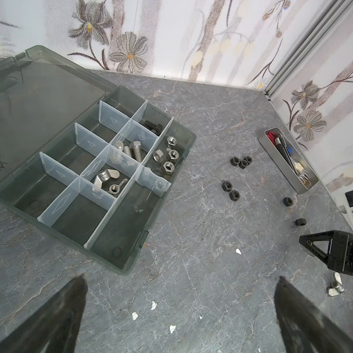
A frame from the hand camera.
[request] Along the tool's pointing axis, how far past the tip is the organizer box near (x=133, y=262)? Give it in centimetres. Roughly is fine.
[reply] 13 centimetres
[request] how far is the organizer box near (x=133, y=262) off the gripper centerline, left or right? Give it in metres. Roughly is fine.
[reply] left 0.06 metres
